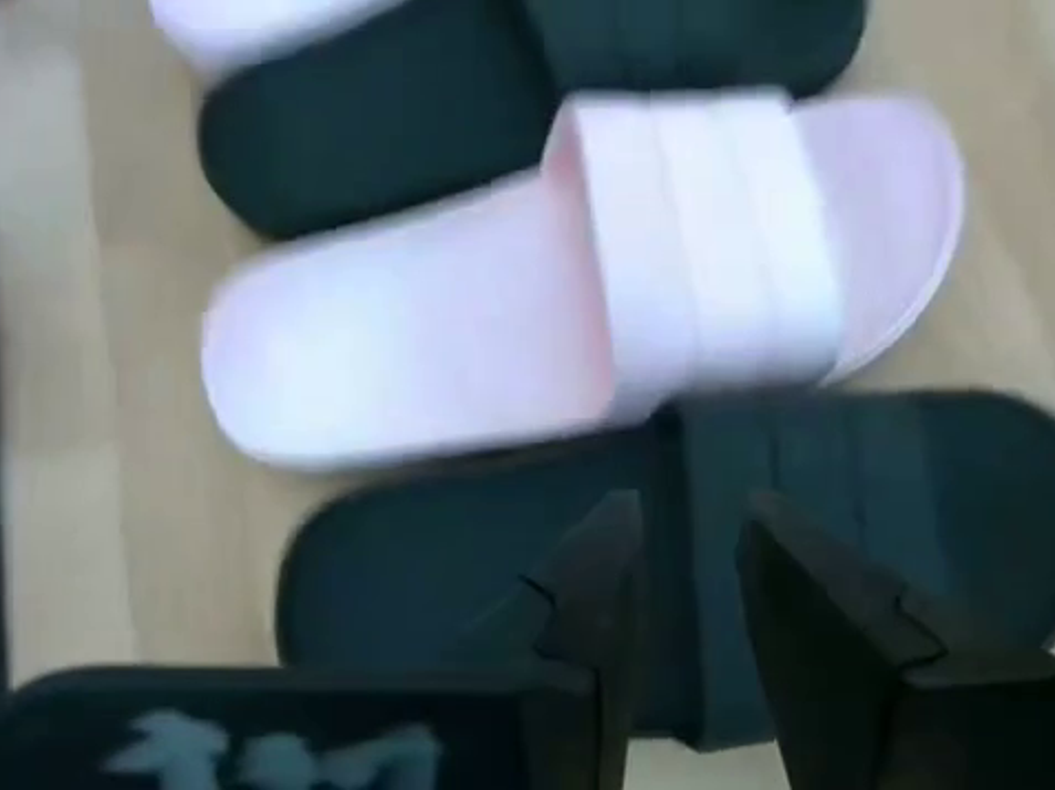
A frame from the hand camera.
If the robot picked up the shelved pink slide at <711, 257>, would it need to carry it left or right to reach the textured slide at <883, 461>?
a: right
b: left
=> a
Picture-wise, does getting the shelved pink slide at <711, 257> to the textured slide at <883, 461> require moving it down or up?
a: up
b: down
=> b
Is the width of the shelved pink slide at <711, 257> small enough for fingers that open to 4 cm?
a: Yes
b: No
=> b
